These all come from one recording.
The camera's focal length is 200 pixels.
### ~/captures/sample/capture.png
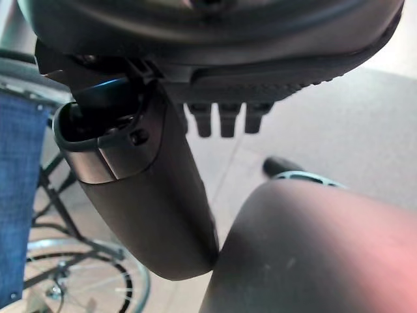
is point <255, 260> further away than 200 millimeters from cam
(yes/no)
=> No
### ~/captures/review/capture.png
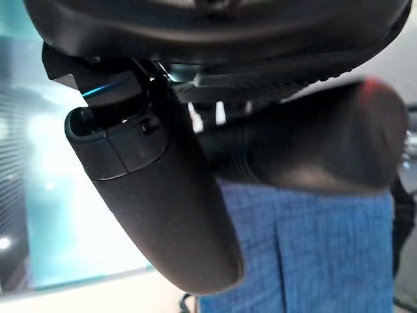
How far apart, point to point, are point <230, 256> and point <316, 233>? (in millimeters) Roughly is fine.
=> Approx. 244 millimeters
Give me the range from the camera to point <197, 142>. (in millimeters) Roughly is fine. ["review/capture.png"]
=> Approx. 69 millimeters
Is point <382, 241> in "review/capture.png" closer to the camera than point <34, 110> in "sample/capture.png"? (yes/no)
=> Yes
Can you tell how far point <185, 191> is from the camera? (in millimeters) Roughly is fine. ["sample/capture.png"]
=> Approx. 65 millimeters
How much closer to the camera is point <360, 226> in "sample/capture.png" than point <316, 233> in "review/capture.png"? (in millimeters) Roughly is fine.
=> 189 millimeters
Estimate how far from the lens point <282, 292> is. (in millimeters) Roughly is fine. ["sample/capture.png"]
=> Approx. 70 millimeters
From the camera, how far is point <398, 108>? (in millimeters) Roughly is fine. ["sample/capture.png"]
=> Approx. 507 millimeters
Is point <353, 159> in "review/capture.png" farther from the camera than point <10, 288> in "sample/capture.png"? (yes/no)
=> No
